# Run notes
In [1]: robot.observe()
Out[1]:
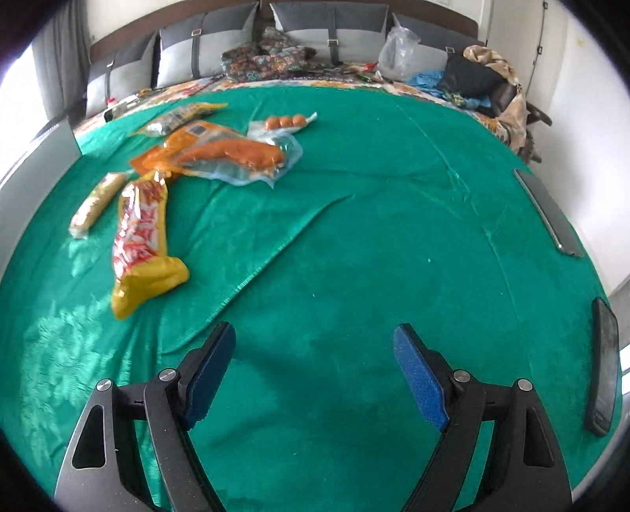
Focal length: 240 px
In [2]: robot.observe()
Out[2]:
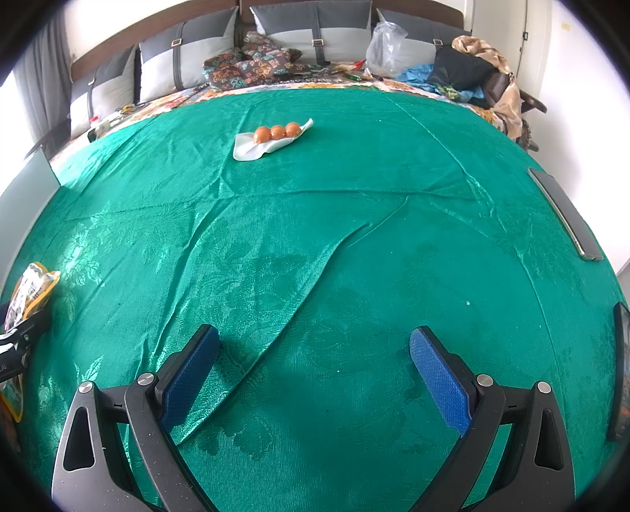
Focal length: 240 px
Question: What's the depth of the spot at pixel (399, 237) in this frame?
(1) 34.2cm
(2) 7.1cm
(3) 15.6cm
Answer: (3)

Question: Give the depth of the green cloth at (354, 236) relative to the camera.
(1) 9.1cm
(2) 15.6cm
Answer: (2)

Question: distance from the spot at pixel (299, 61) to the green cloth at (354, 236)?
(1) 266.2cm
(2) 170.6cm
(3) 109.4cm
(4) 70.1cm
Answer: (3)

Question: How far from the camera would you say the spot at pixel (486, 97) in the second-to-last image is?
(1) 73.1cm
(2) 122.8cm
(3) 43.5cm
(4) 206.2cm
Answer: (1)

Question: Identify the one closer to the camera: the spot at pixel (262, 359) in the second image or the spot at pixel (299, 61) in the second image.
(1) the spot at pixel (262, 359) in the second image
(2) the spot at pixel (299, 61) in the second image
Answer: (1)

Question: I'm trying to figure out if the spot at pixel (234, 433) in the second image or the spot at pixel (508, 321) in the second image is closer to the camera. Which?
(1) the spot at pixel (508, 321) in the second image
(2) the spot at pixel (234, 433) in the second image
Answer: (2)

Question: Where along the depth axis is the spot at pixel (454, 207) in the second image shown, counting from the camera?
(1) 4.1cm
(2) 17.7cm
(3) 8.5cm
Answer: (2)

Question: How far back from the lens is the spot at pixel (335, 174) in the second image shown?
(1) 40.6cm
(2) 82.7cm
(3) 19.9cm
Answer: (3)

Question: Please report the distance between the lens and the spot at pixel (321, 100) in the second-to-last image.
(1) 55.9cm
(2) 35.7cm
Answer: (2)

